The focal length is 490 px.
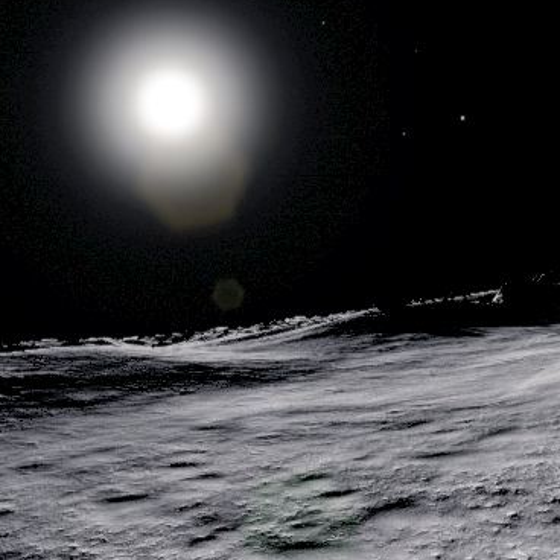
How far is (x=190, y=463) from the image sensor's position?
400 inches

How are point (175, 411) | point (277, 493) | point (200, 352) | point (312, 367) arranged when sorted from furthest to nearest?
point (200, 352), point (312, 367), point (175, 411), point (277, 493)

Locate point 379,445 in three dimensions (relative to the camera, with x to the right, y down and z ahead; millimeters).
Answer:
(2072, 3534, 10036)

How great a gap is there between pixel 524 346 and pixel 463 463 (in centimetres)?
1855

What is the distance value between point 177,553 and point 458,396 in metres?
10.5

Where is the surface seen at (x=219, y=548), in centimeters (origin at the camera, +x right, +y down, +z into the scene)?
(-78, 350, 584)

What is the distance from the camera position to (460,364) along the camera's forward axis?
20940mm

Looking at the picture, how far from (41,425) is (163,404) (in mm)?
4310

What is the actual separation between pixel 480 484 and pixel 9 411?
1726 cm

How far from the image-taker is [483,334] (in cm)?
3177

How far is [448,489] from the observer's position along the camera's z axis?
270 inches

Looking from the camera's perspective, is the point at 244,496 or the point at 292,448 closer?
the point at 244,496

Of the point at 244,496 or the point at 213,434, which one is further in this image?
the point at 213,434

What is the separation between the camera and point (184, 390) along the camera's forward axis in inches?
794

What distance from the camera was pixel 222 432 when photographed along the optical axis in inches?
501

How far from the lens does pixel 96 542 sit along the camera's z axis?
641 cm

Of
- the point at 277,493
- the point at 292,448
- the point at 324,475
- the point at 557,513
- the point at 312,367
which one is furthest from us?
the point at 312,367

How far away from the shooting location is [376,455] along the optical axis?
930cm

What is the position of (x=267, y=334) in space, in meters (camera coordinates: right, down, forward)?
(-1.68, 6.72, 56.60)

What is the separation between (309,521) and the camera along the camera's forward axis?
6.45 m

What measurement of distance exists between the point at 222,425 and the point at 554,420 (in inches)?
323

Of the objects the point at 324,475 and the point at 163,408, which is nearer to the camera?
the point at 324,475

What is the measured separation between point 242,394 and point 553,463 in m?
12.5
